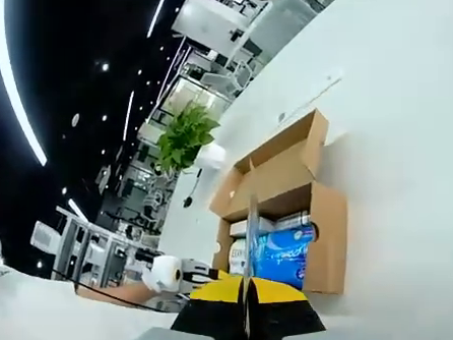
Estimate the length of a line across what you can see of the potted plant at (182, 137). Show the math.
Actual size ≈ 24.4 cm
Opposite edges: (157, 141), (210, 134)
Apparent size = √((210 − 157)² + (141 − 134)²) = 53 px
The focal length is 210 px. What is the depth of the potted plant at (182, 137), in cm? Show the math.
Depth = focal length × actual size ÷ apparent size = 210 × 24.4 ÷ 53 = 96.7 cm
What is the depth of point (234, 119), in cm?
118.0
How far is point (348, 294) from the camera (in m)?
0.25
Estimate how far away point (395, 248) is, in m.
0.22
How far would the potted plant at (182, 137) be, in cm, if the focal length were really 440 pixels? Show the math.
Depth = focal length × actual size ÷ apparent size = 440 × 24.4 ÷ 53 = 202.6 cm
